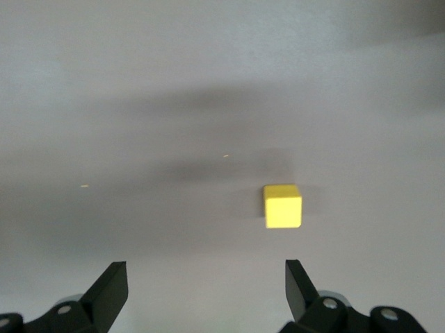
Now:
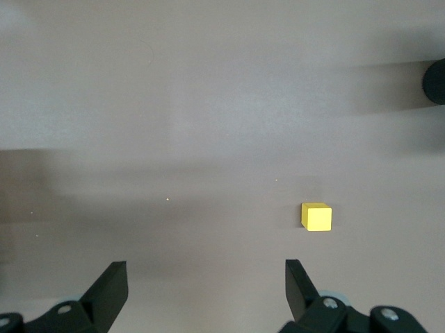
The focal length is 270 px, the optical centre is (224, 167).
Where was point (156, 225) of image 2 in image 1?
[78, 217]
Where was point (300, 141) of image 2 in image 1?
[257, 98]
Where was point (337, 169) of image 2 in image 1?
[314, 137]
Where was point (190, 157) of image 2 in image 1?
[103, 129]
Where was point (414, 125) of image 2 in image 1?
[444, 60]
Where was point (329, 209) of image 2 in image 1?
[298, 199]
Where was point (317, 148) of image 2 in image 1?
[283, 108]
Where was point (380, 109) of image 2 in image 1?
[387, 38]
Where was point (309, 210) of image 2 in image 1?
[270, 201]
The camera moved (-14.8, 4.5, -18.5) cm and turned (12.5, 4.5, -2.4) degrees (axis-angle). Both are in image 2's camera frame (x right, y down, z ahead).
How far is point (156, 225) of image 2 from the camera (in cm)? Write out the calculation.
Match in image 1: (78, 217)
Lens distortion: small
Without the rotation = (78, 217) rotated by (-12.5, -4.5, 2.4) degrees = (34, 278)
Disparity in x = 34 - 156 = -122 px
Pixels from centre = 34 - 224 = -190 px
Depth = (focal length * move right - pixels from centre * move ahead) / disparity = (270 * (-14.8) - (-190) * (-18.5)) / (-122) = (-3996 - 3515) / (-122) = -7511 / (-122) = 61.6 cm
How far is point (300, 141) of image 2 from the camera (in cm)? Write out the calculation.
Match in image 1: (257, 98)
Lens distortion: small
Without the rotation = (257, 98) rotated by (-12.5, -4.5, 2.4) degrees = (236, 160)
Disparity in x = 236 - 300 = -64 px
Pixels from centre = 236 - 224 = 12 px
Depth = (focal length * move right - pixels from centre * move ahead) / disparity = (270 * (-14.8) - 12 * (-18.5)) / (-64) = (-3996 - (-222)) / (-64) = -3774 / (-64) = 59.0 cm
